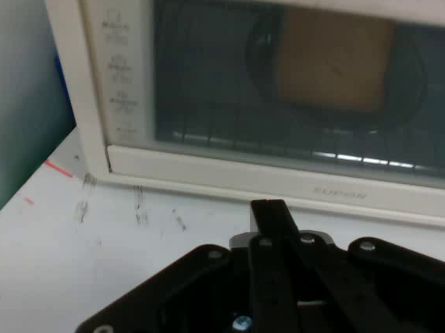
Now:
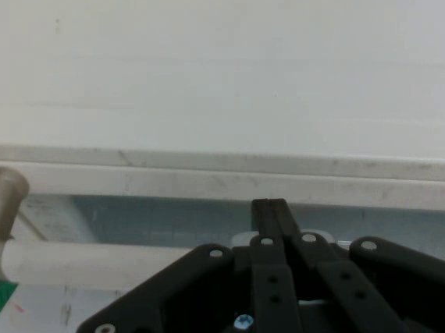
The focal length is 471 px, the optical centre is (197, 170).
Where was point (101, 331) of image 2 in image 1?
on the gripper
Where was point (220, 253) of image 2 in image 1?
on the gripper
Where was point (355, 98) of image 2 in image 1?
out of view
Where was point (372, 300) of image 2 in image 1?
on the gripper
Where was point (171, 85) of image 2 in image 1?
out of view
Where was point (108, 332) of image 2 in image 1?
on the gripper
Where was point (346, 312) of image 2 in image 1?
on the gripper
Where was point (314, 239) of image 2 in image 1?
on the gripper
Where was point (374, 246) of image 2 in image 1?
on the gripper
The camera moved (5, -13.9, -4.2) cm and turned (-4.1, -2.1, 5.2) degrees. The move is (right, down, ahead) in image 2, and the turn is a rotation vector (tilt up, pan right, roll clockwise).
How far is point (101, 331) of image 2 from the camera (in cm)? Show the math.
In image 1: it moves with the camera, so can't triangulate
Estimated depth ≈ 10.6 cm
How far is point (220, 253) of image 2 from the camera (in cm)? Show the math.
In image 1: it moves with the camera, so can't triangulate
Estimated depth ≈ 14.2 cm
